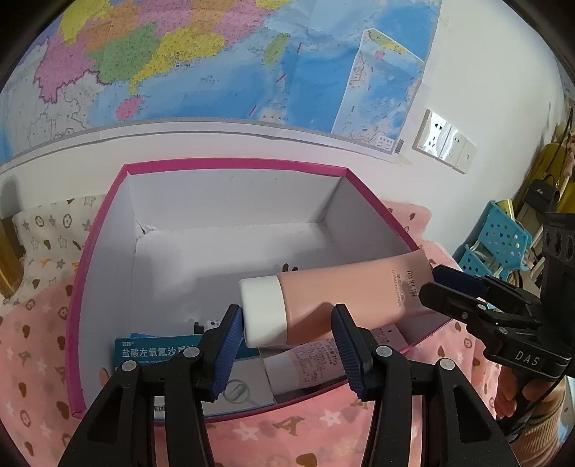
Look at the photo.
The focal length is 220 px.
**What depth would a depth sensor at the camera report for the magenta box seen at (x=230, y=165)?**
23.4 cm

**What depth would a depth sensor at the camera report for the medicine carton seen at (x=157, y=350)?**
13.0 cm

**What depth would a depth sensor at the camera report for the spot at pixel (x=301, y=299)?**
12.1 cm

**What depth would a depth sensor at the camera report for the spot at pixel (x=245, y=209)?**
28.9 cm

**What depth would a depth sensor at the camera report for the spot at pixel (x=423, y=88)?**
24.0 cm

